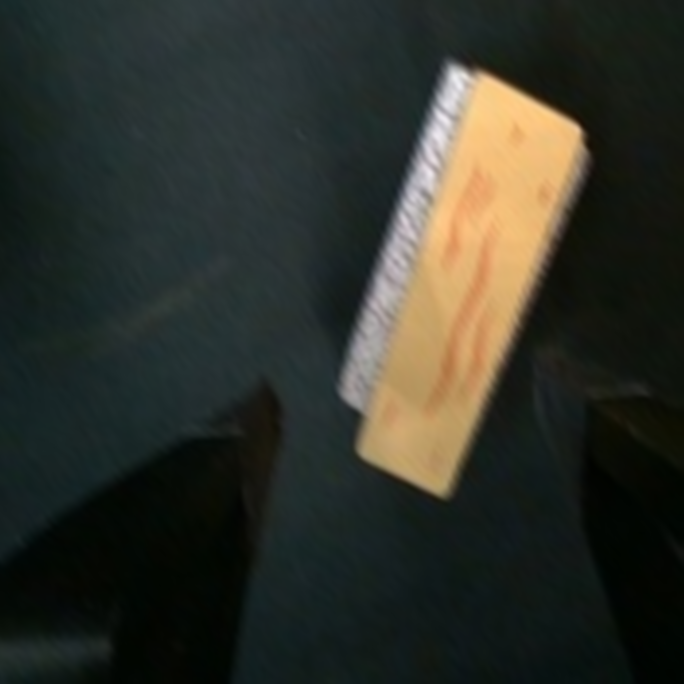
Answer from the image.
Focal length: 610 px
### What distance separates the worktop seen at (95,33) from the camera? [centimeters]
16.7 centimeters.

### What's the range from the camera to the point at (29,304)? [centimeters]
19.5 centimeters.

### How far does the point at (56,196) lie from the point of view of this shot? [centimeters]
18.3 centimeters.

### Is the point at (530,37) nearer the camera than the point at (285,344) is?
Yes.

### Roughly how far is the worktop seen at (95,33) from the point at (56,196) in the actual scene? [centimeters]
3.8 centimeters.

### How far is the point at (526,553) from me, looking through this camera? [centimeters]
19.4 centimeters.

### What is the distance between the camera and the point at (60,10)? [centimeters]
16.7 centimeters.

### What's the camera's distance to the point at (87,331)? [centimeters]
19.5 centimeters.

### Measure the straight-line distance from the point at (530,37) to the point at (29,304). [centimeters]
15.9 centimeters.

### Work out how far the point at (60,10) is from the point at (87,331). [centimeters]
7.1 centimeters.

